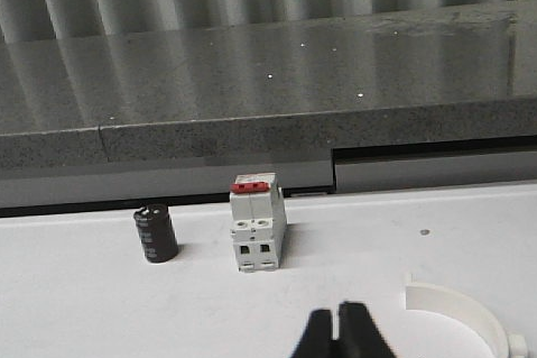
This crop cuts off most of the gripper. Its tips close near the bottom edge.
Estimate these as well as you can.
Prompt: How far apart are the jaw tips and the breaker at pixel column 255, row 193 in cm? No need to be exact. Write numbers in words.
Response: thirty-five centimetres

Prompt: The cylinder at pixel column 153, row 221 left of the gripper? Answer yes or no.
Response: yes

